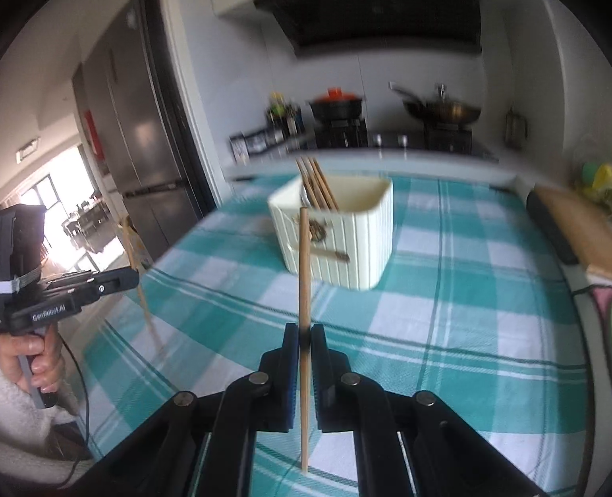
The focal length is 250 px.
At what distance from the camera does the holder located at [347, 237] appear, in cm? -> The camera is 29.6 cm from the holder located at [347, 237].
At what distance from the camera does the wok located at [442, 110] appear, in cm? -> The camera is 61.8 cm from the wok located at [442, 110].
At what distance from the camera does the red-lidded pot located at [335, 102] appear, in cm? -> The camera is 80.1 cm from the red-lidded pot located at [335, 102].
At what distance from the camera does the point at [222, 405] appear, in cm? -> The camera is 5.8 cm from the point at [222, 405].
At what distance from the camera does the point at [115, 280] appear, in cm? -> The camera is 16.6 cm from the point at [115, 280].
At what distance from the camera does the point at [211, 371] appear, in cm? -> The camera is 26.9 cm from the point at [211, 371].
